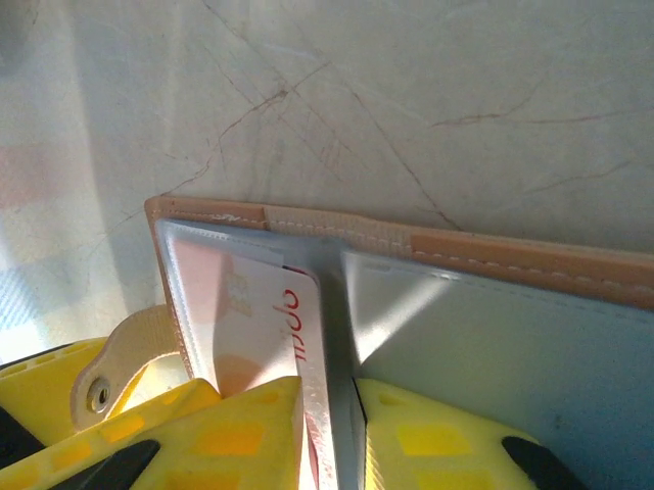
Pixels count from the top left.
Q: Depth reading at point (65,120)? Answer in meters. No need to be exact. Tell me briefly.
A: Around 0.16 metres.
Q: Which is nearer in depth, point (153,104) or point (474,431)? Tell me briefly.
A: Going with point (474,431).
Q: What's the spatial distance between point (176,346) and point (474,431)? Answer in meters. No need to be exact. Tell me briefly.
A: That's roughly 0.11 metres.
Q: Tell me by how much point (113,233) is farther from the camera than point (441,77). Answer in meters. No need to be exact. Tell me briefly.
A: That's about 0.10 metres.
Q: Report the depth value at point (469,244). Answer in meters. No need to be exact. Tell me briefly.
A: I'd estimate 0.07 metres.
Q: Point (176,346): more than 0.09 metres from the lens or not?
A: Yes.
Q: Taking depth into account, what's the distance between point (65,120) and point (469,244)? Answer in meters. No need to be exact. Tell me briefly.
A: Estimated: 0.17 metres.
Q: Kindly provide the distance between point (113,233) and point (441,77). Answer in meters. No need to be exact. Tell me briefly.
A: The distance is about 0.15 metres.
